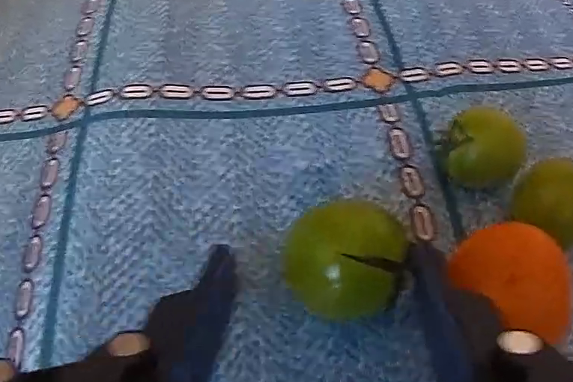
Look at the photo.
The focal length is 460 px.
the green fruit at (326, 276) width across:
1.2 inches
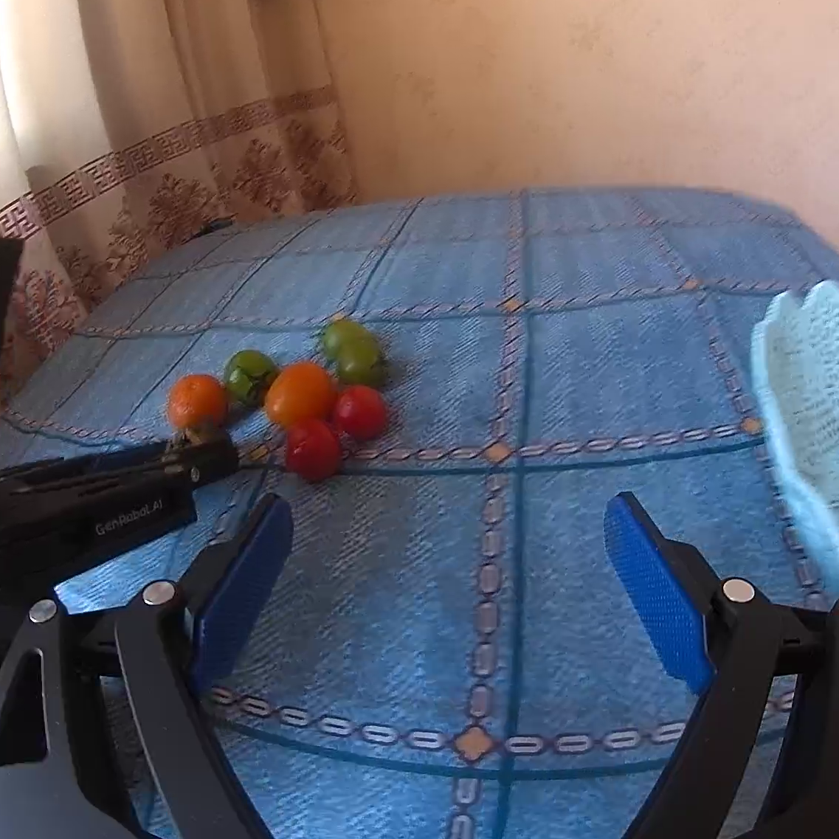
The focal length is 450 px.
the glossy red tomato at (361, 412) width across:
1.0 inches
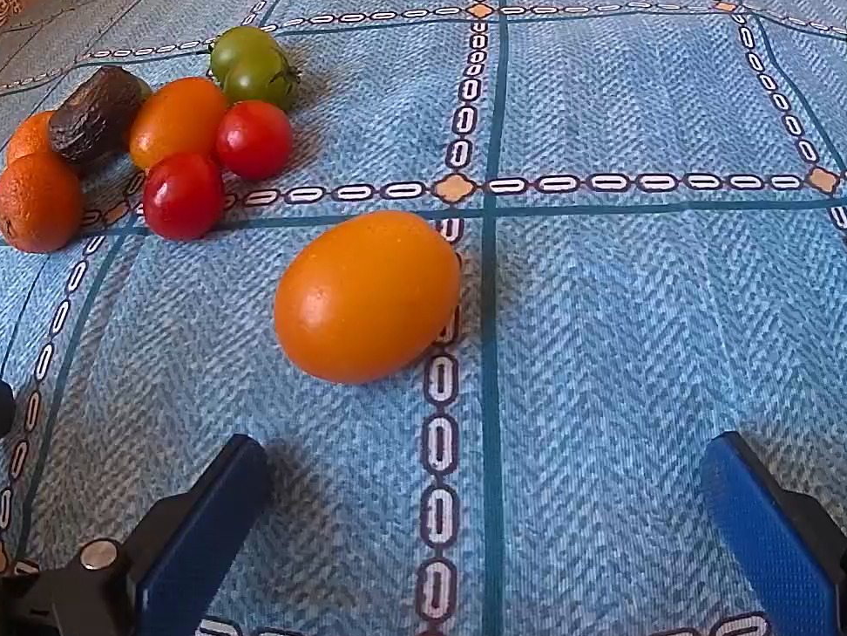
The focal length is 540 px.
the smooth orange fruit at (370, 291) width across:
1.7 inches
